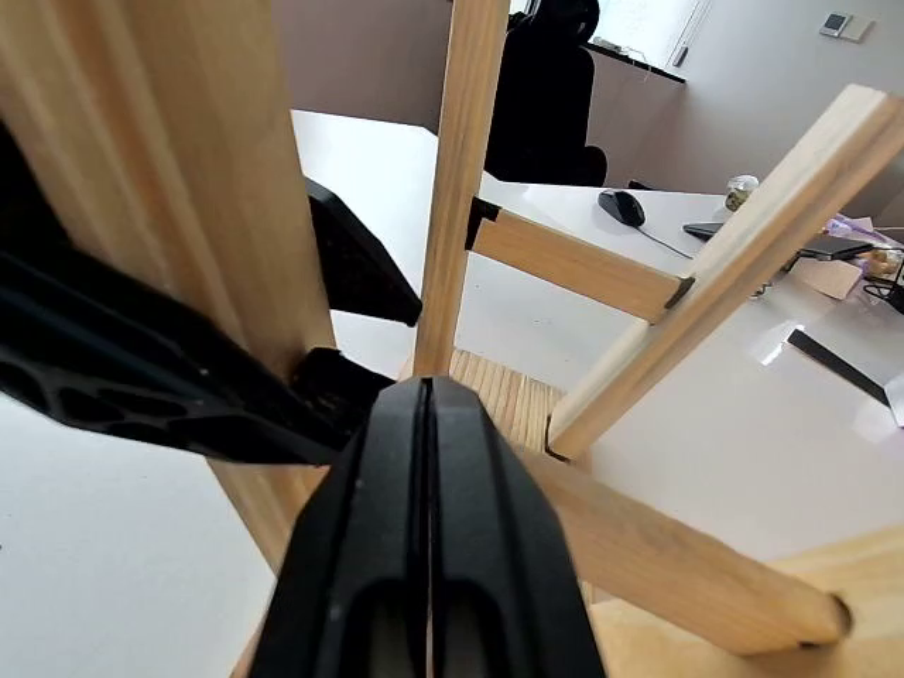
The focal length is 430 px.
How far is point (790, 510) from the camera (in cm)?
32.1
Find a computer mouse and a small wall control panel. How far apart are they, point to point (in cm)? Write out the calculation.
Computer mouse: at (625, 205), depth: about 76.5 cm
Small wall control panel: at (839, 24), depth: about 167.1 cm
Gap across the image: about 168.2 cm
Depth gap = 167.1 - 76.5 = 90.6 cm
Straight-line distance = sqrt(gap across the image^2 + depth gap^2) = sqrt(168.2^2 + 90.6^2) = 191.0 cm
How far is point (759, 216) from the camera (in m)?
0.18
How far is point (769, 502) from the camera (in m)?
0.32
